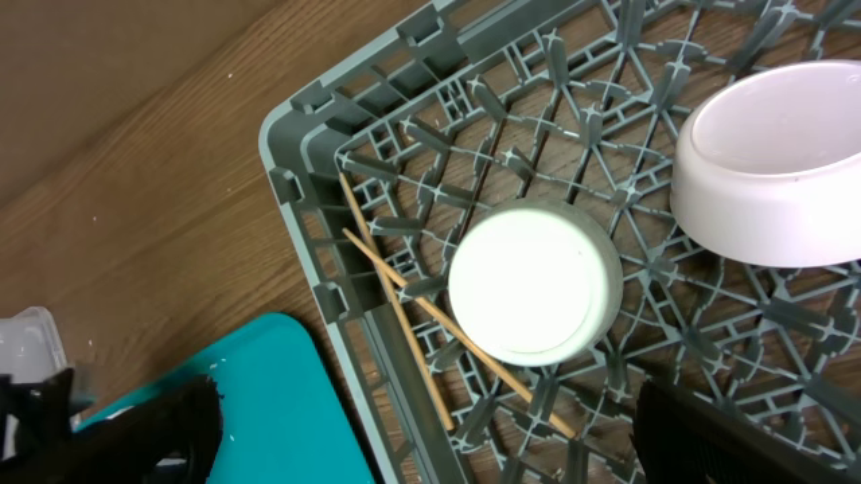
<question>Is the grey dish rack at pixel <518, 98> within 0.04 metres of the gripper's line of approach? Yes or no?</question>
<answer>no</answer>
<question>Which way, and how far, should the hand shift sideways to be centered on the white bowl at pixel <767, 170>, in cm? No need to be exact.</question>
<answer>right 16 centimetres</answer>
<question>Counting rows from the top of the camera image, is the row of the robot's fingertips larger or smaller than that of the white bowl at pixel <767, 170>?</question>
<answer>larger</answer>
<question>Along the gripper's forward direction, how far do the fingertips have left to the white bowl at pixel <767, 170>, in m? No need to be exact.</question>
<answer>0.13 metres</answer>
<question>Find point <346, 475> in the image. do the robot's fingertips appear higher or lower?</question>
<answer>higher</answer>
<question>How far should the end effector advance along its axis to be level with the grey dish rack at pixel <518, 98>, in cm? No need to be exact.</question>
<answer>30 centimetres</answer>
